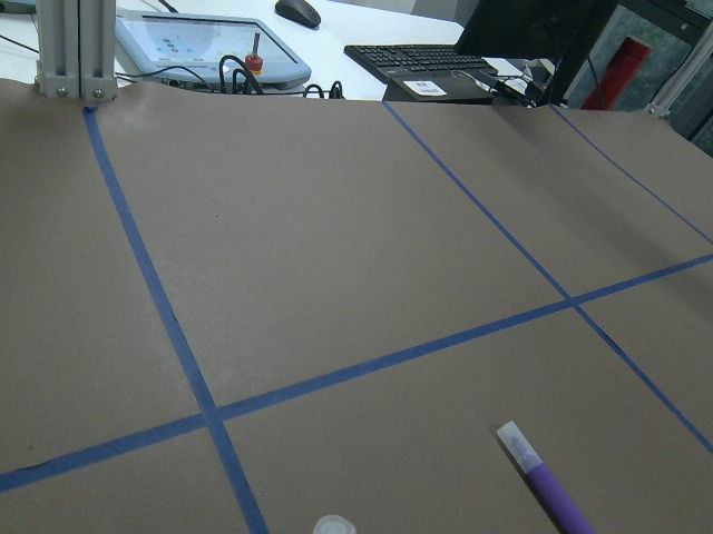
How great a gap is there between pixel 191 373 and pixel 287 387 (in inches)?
2.60

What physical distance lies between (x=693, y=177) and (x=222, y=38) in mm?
900

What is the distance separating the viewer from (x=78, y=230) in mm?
399

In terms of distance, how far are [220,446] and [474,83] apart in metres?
0.95

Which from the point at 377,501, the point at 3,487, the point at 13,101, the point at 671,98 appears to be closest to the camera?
the point at 3,487

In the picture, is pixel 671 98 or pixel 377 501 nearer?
pixel 377 501

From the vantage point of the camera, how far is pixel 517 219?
2.082ft

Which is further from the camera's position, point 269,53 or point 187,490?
point 269,53

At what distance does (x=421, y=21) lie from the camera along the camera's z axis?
4.922 ft

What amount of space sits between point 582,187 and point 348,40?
68.6 centimetres

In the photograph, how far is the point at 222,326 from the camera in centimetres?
38.0

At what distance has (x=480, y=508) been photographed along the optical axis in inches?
13.53

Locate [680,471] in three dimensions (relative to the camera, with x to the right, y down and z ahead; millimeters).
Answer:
(268, 168, 427)

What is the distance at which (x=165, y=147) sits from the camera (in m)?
0.51

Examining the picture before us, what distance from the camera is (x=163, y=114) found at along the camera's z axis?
0.55 m

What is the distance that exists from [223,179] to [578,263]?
41.3 centimetres

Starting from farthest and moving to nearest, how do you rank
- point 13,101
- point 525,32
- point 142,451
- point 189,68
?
point 525,32, point 189,68, point 13,101, point 142,451

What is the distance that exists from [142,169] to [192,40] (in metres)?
0.50

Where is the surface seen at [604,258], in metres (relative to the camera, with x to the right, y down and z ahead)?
(0.306, -0.013, 0.637)

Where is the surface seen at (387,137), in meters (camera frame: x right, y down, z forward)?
(0.040, -0.173, 0.676)

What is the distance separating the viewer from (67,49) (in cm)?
47.5

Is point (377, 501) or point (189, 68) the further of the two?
point (189, 68)

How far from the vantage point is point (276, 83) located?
34.43 inches
